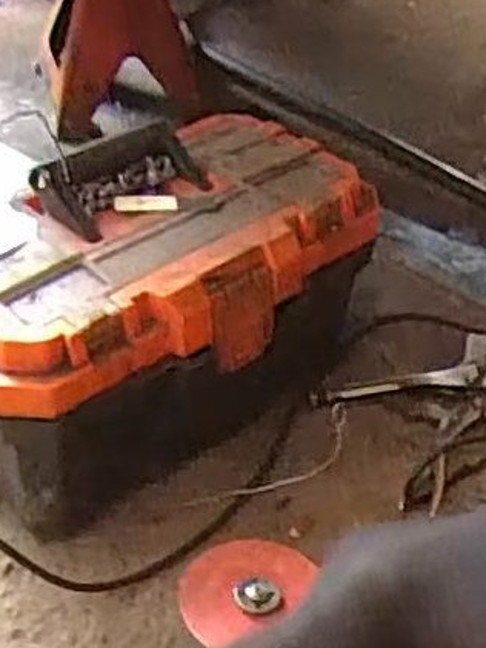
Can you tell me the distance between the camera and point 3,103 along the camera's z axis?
1.401m

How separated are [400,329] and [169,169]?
0.288m

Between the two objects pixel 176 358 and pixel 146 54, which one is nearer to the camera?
pixel 176 358

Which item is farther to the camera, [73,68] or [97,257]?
[73,68]

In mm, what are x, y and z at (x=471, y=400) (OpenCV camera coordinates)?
(210, 71, 878)

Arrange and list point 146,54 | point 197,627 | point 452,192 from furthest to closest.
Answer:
point 146,54 → point 452,192 → point 197,627

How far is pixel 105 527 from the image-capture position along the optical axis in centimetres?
74.2

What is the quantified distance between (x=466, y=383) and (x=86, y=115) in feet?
2.189

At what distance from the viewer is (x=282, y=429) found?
83.5cm

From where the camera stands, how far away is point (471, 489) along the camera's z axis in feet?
2.647

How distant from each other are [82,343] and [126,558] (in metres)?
0.198

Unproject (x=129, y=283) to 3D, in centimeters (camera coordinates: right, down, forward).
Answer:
(-7.9, -2.8, 66.3)

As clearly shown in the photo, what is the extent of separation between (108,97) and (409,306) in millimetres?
545

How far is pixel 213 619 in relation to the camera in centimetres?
58.3

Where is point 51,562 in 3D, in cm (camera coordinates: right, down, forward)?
(-14.8, 18.5, 71.4)

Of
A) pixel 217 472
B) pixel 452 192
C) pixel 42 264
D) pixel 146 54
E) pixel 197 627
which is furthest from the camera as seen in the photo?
pixel 146 54

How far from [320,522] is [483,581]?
0.537 metres

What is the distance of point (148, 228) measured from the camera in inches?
28.71

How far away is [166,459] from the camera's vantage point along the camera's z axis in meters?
0.818

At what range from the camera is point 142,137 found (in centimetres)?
79.0

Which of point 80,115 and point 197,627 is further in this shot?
point 80,115

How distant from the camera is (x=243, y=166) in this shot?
2.640 ft

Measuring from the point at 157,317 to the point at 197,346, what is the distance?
4.0 cm
